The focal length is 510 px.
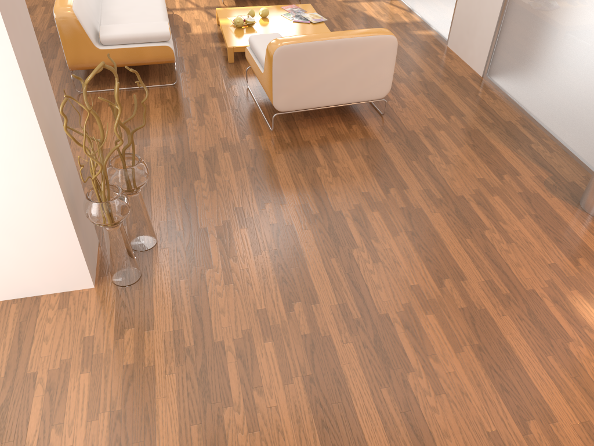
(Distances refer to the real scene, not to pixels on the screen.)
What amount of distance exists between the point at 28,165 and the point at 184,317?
0.95 meters

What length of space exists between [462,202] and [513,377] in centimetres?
122

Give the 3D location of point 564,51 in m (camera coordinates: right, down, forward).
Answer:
(1.86, -1.18, 3.57)

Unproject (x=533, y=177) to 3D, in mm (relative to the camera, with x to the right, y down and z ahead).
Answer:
(1569, -298, 3406)

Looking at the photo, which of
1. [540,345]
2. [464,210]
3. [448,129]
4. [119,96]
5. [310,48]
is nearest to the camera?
[540,345]

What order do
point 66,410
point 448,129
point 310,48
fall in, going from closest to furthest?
point 66,410
point 310,48
point 448,129

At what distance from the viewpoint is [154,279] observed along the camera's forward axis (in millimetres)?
2635

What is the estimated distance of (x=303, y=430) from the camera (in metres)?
2.05

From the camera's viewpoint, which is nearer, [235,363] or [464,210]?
[235,363]

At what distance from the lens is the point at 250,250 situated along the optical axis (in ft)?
9.24

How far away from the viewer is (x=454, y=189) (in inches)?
130

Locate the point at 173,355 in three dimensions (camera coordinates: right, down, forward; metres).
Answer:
(-0.55, 0.59, 2.29)

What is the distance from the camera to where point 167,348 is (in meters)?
2.32

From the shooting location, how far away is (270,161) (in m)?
3.46

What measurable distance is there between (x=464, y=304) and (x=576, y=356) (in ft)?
1.74

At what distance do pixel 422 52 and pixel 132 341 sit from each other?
390 cm

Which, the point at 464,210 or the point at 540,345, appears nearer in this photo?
the point at 540,345

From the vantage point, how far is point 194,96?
414cm

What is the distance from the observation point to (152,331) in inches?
94.1

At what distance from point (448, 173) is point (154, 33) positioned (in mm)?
2488

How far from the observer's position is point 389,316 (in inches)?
98.1

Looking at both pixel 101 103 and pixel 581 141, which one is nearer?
pixel 581 141

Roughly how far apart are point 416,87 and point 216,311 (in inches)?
111
